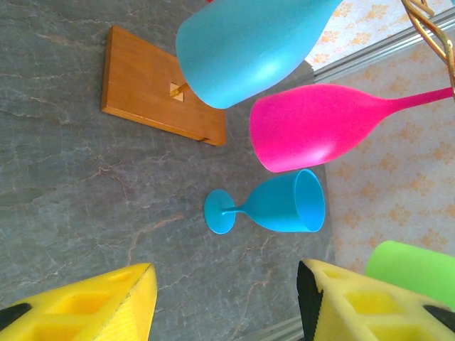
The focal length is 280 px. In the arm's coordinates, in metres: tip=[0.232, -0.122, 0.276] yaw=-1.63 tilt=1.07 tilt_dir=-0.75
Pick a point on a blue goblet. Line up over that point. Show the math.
Blue goblet: pixel (274, 205)
Going straight down, the gripper lands at: (19, 263)
Gap right in the picture ≈ 0.232 m
Gap up in the picture ≈ 0.068 m
Picture right, in the arm's axes = (cos(yaw), sin(yaw)) = (cos(-1.63), sin(-1.63)) = (-0.059, -0.998)
Picture up, in the arm's axes = (-sin(yaw), cos(yaw)) = (0.998, -0.059)
Move = gap right · picture right + gap up · picture up = 0.232 · (-0.059, -0.998) + 0.068 · (0.998, -0.059) = (0.054, -0.236) m
Target = tip + move = (0.232, -0.122) + (0.054, -0.236) = (0.286, -0.358) m
Length of the move = √(0.054² + (-0.236)²) = 0.242 m
Lined up before moving (within 0.02 m)? 0.242 ≥ 0.02, so no
